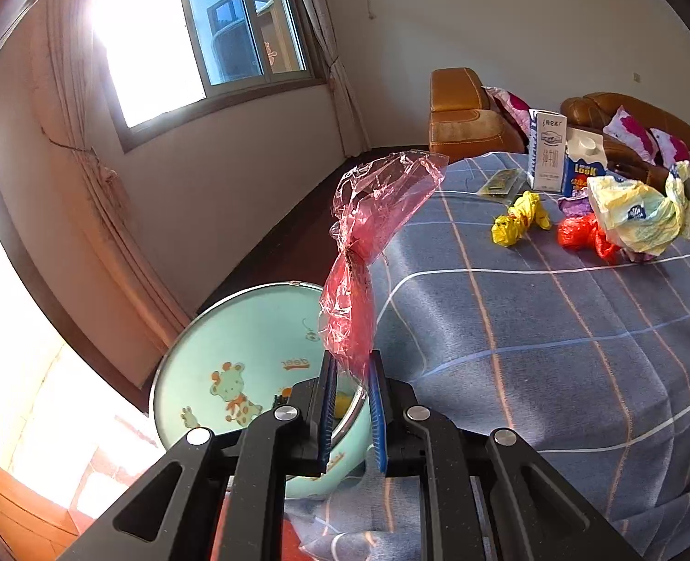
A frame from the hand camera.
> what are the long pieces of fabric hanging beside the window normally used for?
blocking light and giving privacy
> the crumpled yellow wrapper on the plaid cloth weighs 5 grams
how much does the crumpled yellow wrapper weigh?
5 grams
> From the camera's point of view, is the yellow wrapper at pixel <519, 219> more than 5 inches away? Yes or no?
Yes
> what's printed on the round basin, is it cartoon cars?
no, it has cartoon animals on it, not cars.
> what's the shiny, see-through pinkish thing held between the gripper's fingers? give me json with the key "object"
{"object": "crumpled plastic bag"}
